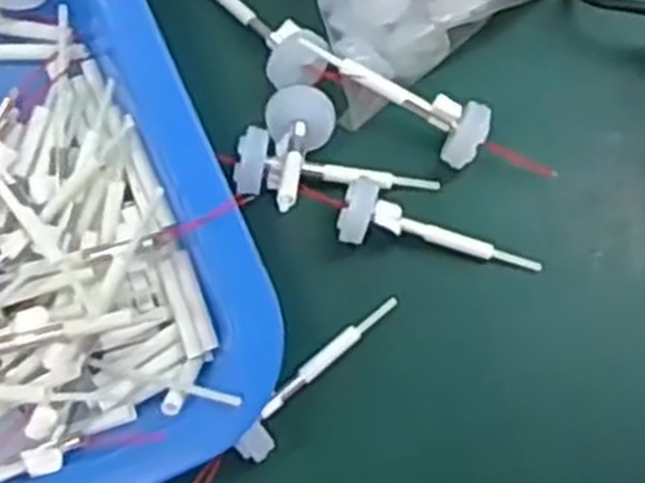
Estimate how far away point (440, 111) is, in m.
0.296
